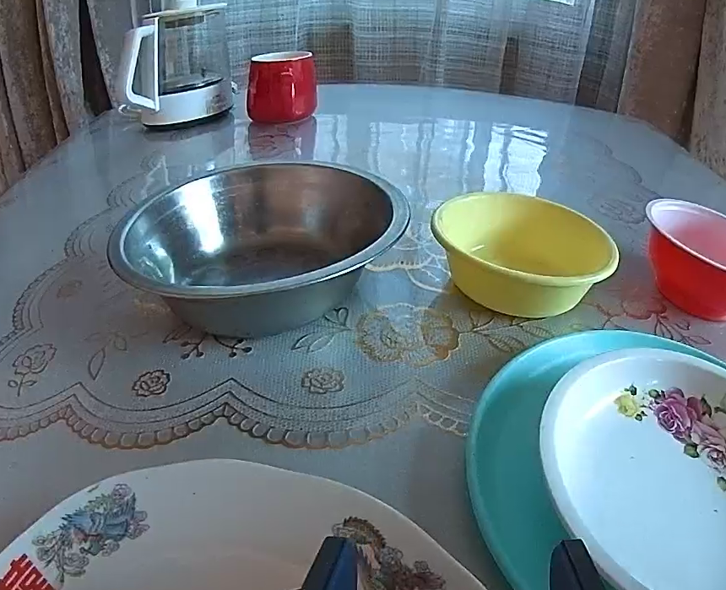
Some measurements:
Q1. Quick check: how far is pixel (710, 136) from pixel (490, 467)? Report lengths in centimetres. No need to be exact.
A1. approximately 100cm

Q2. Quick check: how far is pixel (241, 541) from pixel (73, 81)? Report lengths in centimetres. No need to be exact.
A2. approximately 110cm

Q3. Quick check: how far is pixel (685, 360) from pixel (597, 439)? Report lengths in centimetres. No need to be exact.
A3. approximately 7cm

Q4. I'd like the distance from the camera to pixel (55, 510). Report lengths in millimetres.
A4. approximately 151mm

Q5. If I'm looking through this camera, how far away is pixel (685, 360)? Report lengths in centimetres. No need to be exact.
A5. approximately 23cm

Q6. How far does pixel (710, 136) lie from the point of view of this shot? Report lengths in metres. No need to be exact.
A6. approximately 0.85m

